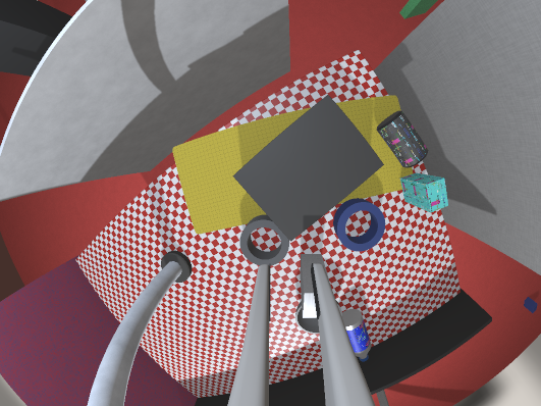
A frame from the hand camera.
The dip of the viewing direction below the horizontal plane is 78 deg.
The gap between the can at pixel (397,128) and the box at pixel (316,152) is 5.3 cm.
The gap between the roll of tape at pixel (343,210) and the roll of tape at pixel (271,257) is 10.6 cm.
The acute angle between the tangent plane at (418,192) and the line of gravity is 0 deg.
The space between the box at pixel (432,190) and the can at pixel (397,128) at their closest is 2.6 cm.
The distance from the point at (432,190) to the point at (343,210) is 19.3 cm.
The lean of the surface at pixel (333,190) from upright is 90 deg.
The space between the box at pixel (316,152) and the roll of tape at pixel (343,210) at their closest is 3.3 cm.
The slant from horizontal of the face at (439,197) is 0 deg.
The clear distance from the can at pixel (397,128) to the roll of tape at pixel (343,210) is 11.0 cm.
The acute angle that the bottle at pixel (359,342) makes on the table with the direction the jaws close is 66 deg.
